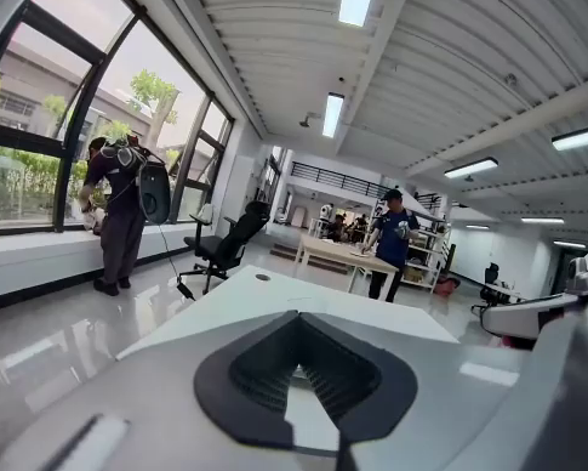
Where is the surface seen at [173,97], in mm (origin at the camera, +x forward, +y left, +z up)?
(1732, 1556, 1748)

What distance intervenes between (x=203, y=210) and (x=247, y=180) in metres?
1.00

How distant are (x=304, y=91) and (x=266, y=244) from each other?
345.7 cm

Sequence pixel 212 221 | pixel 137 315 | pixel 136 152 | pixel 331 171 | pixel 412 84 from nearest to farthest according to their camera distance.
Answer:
pixel 136 152, pixel 137 315, pixel 412 84, pixel 212 221, pixel 331 171

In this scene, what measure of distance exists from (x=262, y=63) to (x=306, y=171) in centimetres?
335.3

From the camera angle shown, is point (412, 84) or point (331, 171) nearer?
point (412, 84)

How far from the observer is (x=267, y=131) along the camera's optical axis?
4.26m

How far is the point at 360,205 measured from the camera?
5106 millimetres

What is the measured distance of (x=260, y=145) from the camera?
4.37 meters

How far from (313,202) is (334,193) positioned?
64.0cm

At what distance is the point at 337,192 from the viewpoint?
5.05 meters

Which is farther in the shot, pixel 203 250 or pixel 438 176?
pixel 438 176

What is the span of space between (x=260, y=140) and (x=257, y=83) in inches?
76.24

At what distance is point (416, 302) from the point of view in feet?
10.06

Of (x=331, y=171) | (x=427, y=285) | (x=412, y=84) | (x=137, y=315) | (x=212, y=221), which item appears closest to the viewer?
(x=137, y=315)

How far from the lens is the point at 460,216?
4360 mm

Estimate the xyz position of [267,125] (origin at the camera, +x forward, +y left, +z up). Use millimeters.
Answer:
(3912, 642, 2618)

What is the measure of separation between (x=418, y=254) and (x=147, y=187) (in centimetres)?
540.2

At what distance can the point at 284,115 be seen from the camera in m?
3.27

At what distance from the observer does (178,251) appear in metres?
2.51

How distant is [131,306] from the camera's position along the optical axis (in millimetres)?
1167

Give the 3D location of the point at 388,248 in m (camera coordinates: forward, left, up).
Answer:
(2.013, -1.109, -0.160)

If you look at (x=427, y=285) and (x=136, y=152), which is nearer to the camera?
(x=136, y=152)
